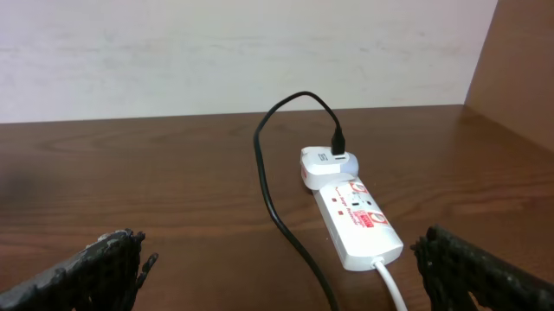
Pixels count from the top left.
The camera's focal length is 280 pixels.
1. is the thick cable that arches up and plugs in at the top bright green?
no, that cable is black.
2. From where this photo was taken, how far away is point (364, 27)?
55.3 centimeters.
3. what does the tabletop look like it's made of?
dark brown wood
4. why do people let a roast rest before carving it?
resting helps the meat hold on to its juices when it's cut.
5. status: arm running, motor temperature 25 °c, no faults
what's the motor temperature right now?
the motor temperature is 25 °c.
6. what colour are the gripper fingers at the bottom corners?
black
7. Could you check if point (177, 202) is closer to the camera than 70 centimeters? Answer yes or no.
Yes.
